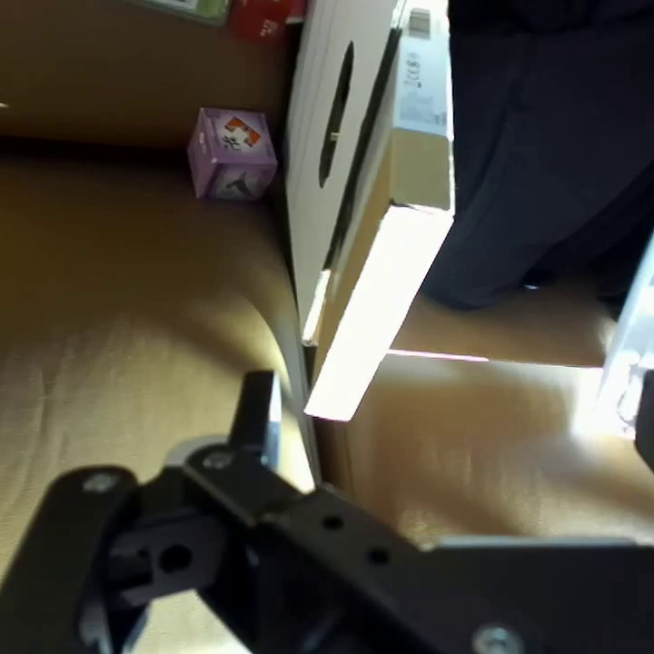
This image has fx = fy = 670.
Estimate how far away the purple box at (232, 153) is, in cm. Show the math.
Real size ≈ 8.0 cm
Opposite edges: (229, 199), (235, 110)
Size in the image = sqrt((235 - 229)^2 + (199 - 110)^2) = 89 px
Depth = focal length * real size / size in the image = 670 * 8.0 / 89 = 60.2 cm
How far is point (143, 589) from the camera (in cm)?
11.2
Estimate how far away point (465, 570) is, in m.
0.08
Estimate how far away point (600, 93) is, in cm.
44.4
